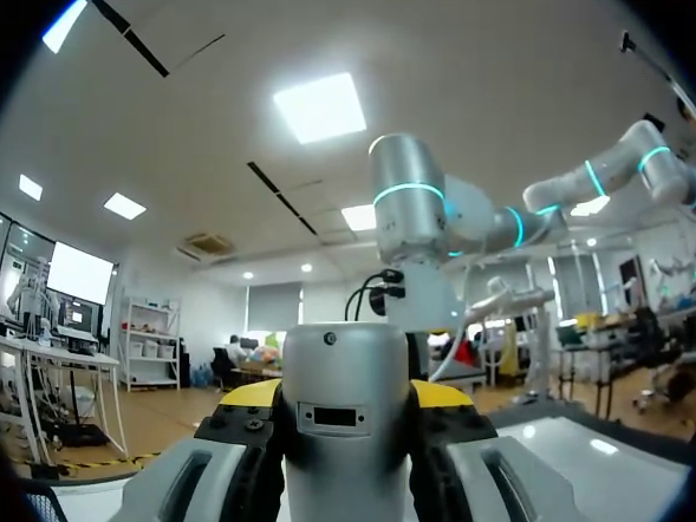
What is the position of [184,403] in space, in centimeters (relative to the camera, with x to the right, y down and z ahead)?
(-234.9, 198.0, 257.8)

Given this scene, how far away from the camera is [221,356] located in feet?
14.51

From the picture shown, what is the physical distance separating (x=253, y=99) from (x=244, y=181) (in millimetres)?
1090

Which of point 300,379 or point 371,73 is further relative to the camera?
point 371,73

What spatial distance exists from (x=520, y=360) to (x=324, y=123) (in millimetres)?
4316

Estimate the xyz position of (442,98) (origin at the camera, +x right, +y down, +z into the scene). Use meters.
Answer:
(0.743, -1.316, 1.595)

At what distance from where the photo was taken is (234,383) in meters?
4.21

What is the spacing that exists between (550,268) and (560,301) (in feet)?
2.65

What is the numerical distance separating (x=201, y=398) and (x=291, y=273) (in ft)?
9.77

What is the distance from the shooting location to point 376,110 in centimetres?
177.2

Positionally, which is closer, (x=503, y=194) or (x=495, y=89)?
(x=495, y=89)

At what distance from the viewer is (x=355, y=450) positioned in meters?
0.07

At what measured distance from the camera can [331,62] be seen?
4.378 ft

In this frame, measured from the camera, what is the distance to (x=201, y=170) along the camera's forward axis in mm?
2210

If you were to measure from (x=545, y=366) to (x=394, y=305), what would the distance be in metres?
2.11

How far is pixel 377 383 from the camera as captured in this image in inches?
2.95

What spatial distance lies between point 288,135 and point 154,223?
2679 millimetres

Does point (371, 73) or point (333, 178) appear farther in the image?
point (333, 178)

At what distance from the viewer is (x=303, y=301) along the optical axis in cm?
506.9

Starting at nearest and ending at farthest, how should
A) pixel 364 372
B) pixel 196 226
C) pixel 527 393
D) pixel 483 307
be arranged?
pixel 364 372, pixel 483 307, pixel 527 393, pixel 196 226

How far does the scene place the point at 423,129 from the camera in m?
1.93

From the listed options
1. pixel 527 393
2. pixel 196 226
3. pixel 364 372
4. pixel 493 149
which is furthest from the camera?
pixel 196 226

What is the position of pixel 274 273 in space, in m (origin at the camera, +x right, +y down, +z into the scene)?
(-1.491, 0.243, 4.952)
